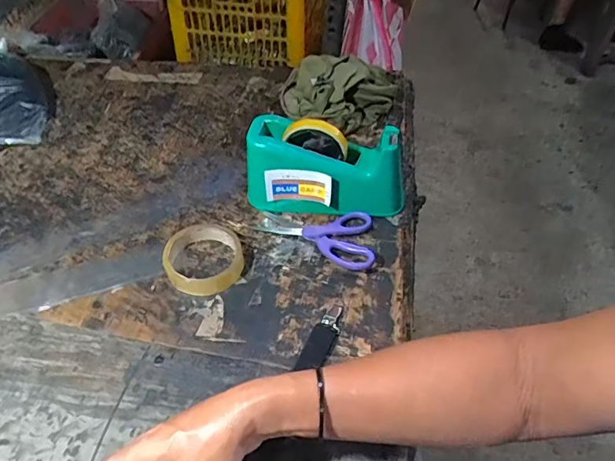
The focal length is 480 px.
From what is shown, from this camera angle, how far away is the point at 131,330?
0.52 m

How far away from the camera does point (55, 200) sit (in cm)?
65.5

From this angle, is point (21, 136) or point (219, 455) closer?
point (219, 455)

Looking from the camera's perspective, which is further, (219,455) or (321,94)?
(321,94)

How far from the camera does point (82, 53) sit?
1.02 m

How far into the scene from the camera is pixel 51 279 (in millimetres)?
570

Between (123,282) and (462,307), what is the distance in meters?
1.09

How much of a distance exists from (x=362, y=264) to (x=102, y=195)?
0.37 m

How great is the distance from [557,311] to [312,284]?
123.5cm

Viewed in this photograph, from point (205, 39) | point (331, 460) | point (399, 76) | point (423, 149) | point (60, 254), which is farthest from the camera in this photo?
point (423, 149)

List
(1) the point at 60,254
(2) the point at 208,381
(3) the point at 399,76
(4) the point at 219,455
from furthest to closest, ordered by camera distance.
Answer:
(3) the point at 399,76
(1) the point at 60,254
(2) the point at 208,381
(4) the point at 219,455

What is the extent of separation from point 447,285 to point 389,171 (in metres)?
1.01

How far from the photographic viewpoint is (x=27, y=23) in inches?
40.05

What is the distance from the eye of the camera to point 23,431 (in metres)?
0.45

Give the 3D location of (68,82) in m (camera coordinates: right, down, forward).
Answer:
(-0.414, -0.255, 0.828)

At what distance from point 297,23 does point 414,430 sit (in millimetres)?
725

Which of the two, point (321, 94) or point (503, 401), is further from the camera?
point (321, 94)

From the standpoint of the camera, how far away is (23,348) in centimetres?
50.7

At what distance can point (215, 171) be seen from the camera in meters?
0.69

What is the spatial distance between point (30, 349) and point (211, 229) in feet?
0.76

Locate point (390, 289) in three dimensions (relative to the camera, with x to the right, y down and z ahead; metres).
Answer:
(0.095, 0.067, 0.546)

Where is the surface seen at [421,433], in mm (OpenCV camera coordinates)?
(86, 152, 361)

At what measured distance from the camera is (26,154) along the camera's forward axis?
718mm
